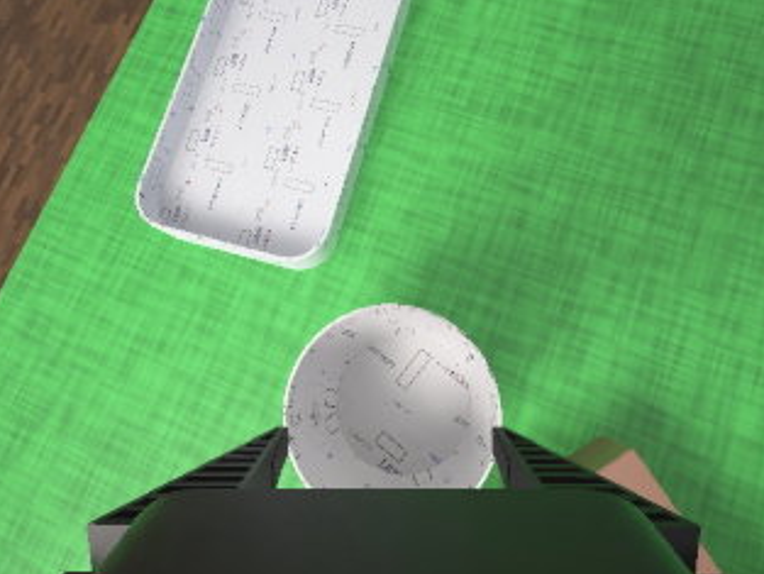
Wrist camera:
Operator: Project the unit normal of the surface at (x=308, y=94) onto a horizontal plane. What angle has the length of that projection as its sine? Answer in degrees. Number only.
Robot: 0
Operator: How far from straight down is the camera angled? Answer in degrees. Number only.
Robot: 12
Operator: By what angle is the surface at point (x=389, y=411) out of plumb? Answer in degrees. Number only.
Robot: 90
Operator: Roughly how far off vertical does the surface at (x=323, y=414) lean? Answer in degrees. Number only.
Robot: 7
